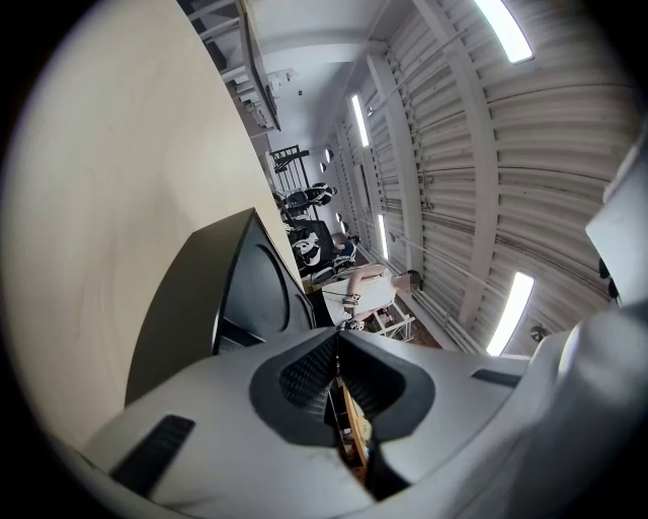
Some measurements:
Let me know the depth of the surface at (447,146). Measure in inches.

64.8in

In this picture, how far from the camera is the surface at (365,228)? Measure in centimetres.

474.1cm

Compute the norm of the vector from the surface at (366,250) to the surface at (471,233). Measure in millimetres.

3159mm

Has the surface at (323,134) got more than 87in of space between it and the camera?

yes

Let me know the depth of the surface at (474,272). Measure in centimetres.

160.2cm

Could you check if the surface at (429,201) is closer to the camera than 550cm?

yes

